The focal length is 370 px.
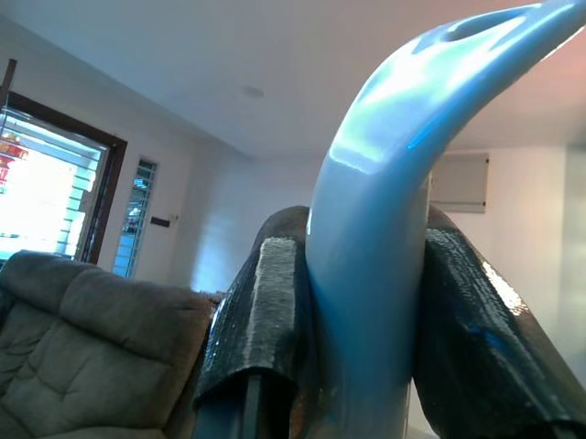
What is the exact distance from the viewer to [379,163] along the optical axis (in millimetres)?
57

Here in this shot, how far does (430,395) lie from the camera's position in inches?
2.41

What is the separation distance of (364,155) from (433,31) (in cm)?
3.4

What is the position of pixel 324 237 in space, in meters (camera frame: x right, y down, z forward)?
(0.005, 0.004, 0.062)

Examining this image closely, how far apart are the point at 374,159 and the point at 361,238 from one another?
0.041 feet

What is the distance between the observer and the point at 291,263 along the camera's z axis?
62mm

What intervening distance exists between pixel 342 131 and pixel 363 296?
0.029 metres

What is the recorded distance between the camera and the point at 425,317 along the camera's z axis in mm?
63

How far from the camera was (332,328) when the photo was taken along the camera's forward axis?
0.207ft

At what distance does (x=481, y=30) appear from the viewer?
0.064 m

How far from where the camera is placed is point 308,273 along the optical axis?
0.064 metres

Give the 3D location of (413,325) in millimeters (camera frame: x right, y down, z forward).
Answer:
(21, 19, 64)

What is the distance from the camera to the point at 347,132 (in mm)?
65

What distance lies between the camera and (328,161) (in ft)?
0.217

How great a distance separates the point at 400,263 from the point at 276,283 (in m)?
0.020

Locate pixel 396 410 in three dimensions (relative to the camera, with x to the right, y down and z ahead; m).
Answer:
(0.019, 0.037, 0.069)
